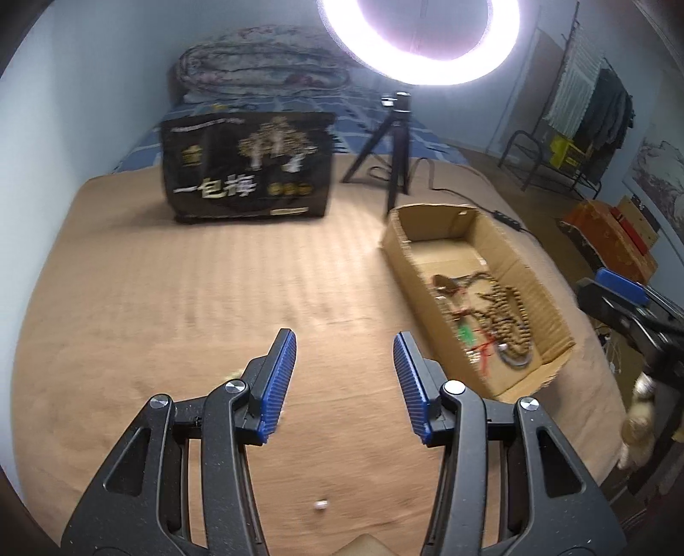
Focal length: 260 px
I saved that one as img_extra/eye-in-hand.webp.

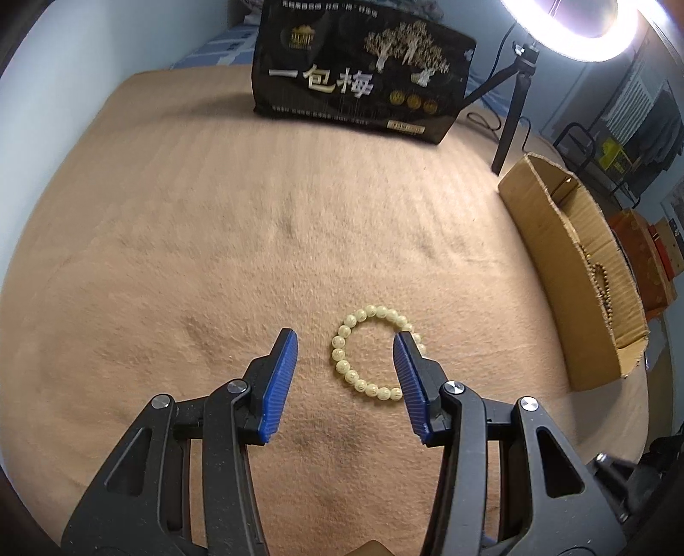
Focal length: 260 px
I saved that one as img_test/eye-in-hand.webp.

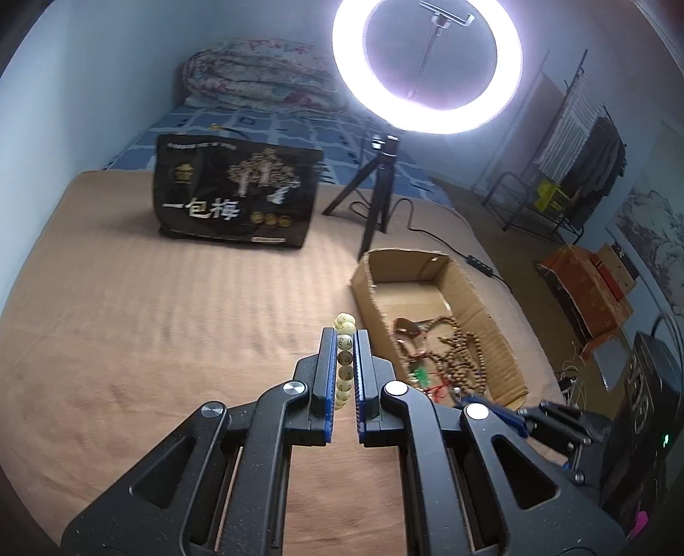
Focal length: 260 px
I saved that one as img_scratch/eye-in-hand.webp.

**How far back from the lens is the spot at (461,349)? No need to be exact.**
About 13 in

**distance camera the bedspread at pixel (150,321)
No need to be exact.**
About 9 in

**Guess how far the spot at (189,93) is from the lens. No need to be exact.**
About 29 in

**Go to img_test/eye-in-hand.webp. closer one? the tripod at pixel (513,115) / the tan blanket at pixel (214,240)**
The tan blanket

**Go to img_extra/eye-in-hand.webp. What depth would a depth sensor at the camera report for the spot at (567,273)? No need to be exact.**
About 39 in

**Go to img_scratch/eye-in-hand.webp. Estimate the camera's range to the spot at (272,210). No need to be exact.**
About 14 in

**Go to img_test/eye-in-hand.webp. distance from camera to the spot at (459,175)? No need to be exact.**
About 11 in

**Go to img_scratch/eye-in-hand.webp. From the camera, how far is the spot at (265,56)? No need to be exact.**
About 28 in

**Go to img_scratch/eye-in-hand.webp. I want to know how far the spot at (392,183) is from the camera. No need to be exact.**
About 16 in

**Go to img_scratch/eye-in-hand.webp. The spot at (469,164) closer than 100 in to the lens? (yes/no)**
Yes

